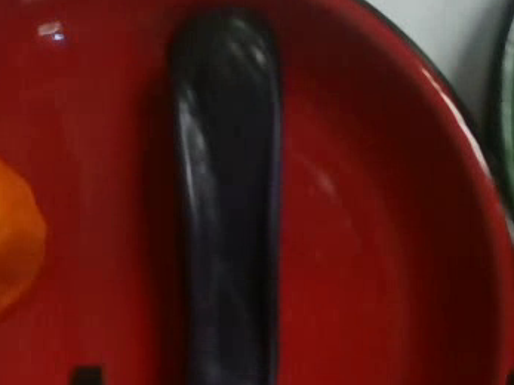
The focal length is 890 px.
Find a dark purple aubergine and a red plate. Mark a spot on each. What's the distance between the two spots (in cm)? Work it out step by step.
Dark purple aubergine: pixel (227, 249), depth ≈ 29.1 cm
Red plate: pixel (387, 307), depth ≈ 29.9 cm
Difference in the image plane ≈ 5.7 cm
Depth difference = 29.9 − 29.1 = 0.8 cm
Total distance = √(difference in the image plane² + depth difference²) = √(5.7² + 0.8²) = 5.8 cm
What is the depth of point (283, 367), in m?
0.299
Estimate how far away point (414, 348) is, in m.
0.294
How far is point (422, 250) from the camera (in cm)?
29.7
